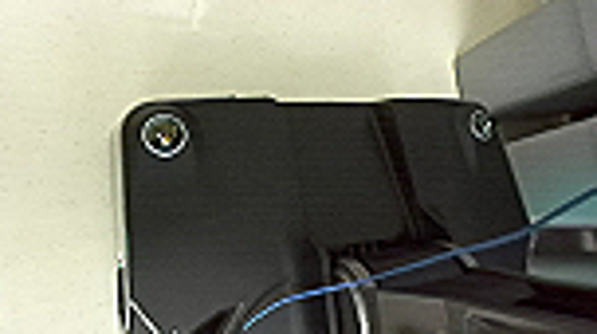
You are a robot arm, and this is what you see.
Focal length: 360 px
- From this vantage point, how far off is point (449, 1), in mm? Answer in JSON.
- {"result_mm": 1102}
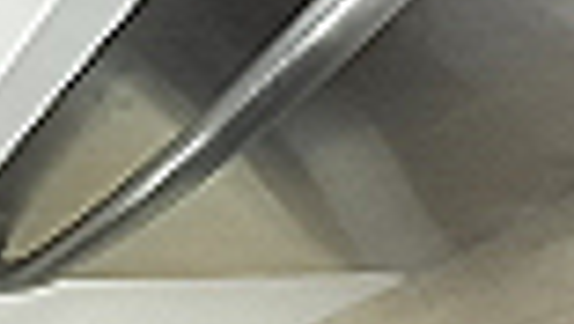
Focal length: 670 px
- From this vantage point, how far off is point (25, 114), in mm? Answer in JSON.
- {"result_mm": 333}
